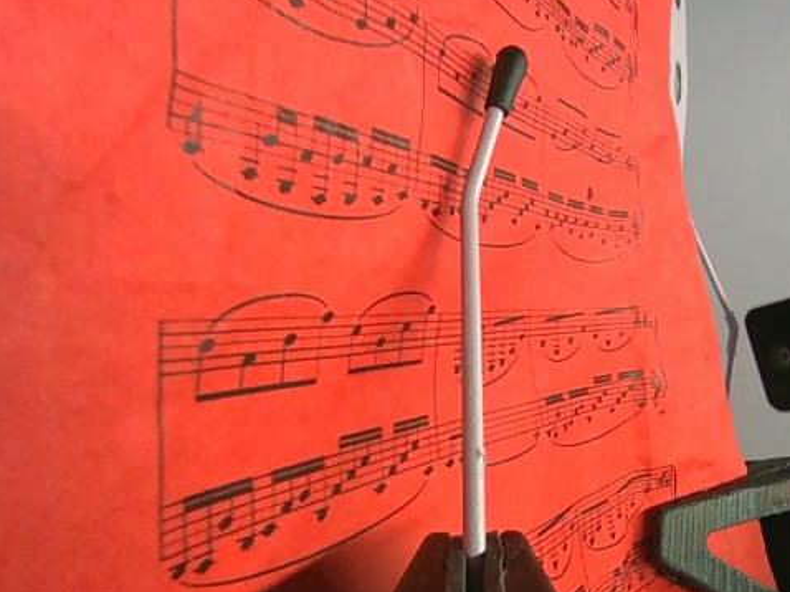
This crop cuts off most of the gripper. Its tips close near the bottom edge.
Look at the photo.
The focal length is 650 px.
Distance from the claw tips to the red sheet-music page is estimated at 3 in.
